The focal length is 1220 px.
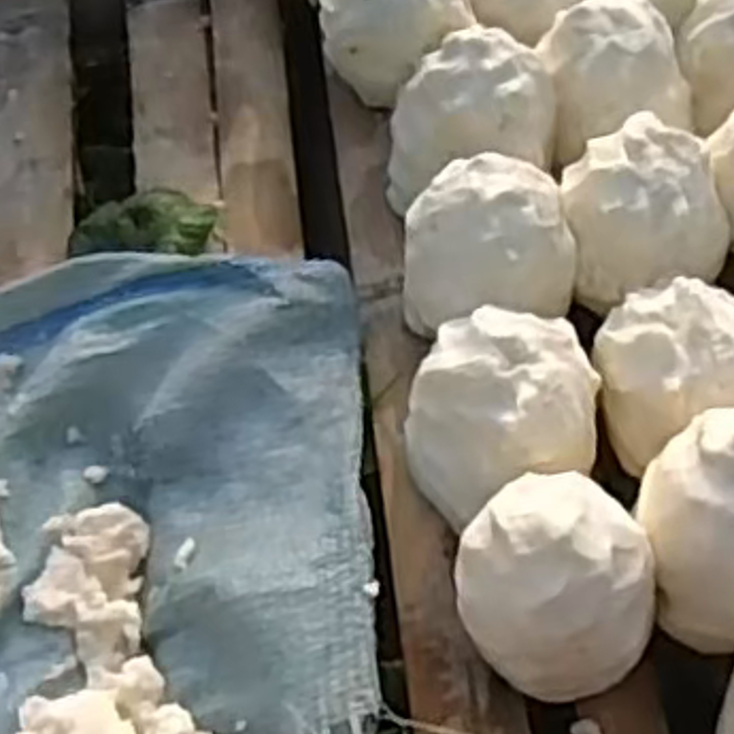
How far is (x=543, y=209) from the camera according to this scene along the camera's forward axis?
57.0cm

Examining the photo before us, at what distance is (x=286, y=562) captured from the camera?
0.578 m

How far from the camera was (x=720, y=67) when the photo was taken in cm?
64.0

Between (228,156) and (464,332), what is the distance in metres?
0.233

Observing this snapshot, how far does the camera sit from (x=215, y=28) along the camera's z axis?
0.764 meters

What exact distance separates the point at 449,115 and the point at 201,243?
0.529ft

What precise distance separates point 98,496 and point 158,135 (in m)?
0.225

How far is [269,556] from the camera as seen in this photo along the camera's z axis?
58.4 centimetres

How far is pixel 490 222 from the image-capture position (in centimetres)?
56.5

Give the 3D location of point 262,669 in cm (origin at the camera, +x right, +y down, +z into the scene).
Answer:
(-4.4, 12.8, 54.9)

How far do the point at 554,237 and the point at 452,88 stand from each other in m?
0.102

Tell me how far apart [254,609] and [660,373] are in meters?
0.210

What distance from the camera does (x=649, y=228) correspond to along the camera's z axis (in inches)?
22.72

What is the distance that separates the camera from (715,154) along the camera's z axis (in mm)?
612

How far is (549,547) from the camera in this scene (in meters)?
0.492

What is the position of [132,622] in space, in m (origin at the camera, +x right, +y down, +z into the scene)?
(-0.111, 0.119, 0.610)

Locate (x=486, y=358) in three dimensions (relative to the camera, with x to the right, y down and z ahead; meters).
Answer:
(0.054, -0.005, 0.547)

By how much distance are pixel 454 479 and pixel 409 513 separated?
2.25 inches
